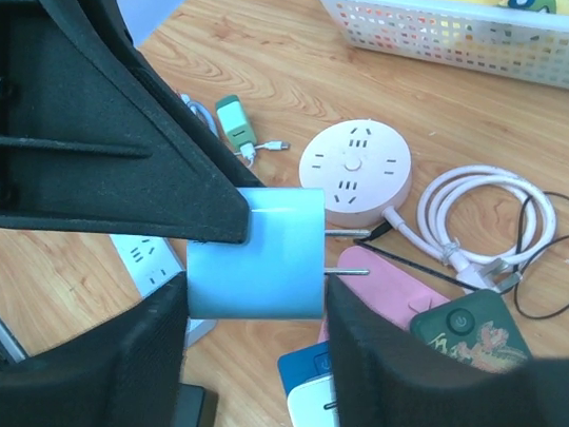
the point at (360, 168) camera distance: 16 inches
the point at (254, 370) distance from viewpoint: 15 inches
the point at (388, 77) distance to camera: 19 inches
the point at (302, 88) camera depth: 20 inches
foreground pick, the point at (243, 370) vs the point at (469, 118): The point at (243, 370)
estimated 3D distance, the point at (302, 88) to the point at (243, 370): 12 inches
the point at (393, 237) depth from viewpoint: 16 inches
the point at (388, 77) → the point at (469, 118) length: 4 inches
